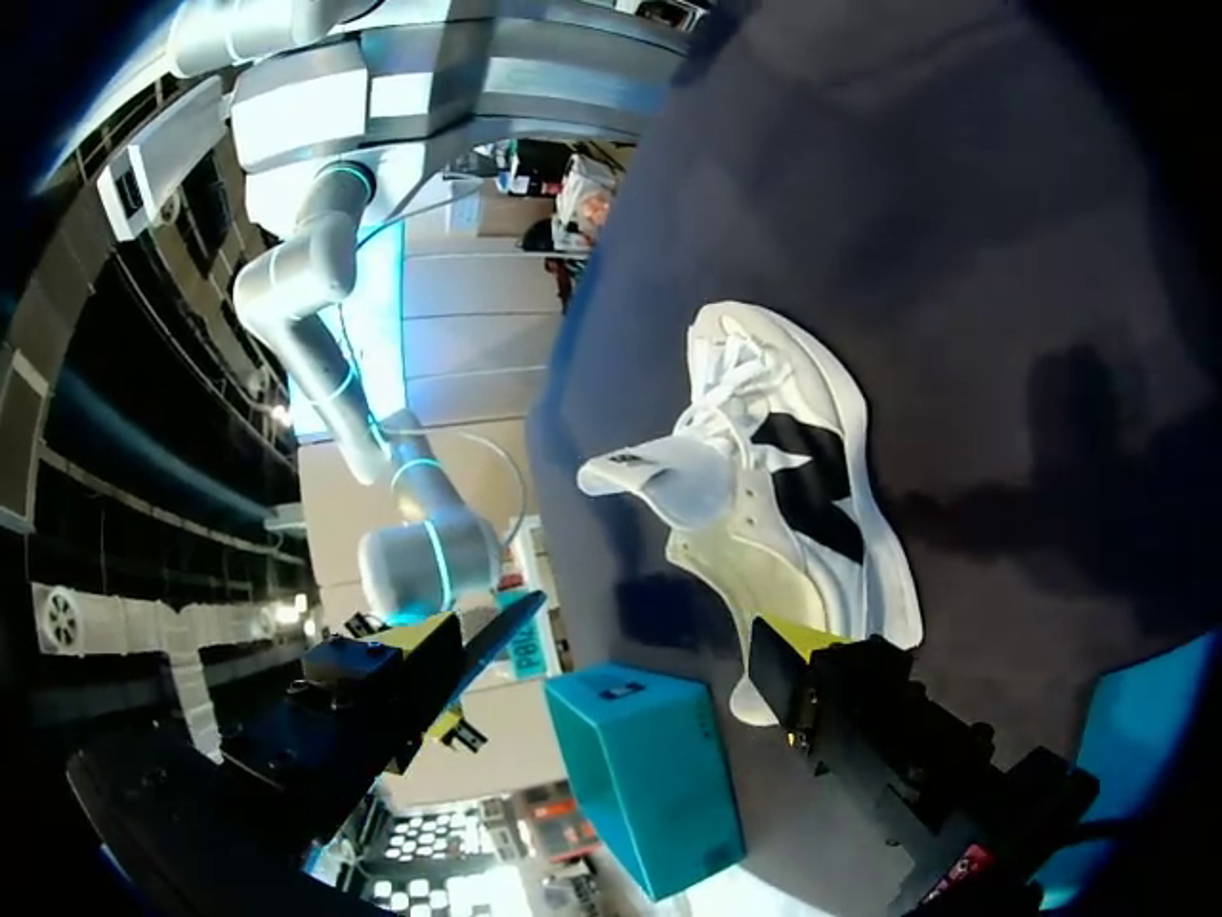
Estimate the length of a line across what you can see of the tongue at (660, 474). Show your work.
Physical size ≈ 6.7 cm
Endpoints: (608, 454), (730, 501)
Size in pixels = √((730 − 608)² + (501 − 454)²) = 131 px
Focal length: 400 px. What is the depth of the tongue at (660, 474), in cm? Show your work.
Depth = focal length × physical size ÷ size in pixels = 400 × 6.7 ÷ 131 = 20.5 cm
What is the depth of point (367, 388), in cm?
175.3
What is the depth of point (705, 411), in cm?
23.1
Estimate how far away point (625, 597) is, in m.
0.615
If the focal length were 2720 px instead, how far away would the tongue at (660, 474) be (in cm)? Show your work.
Depth = focal length × physical size ÷ size in pixels = 2720 × 6.7 ÷ 131 = 139.1 cm
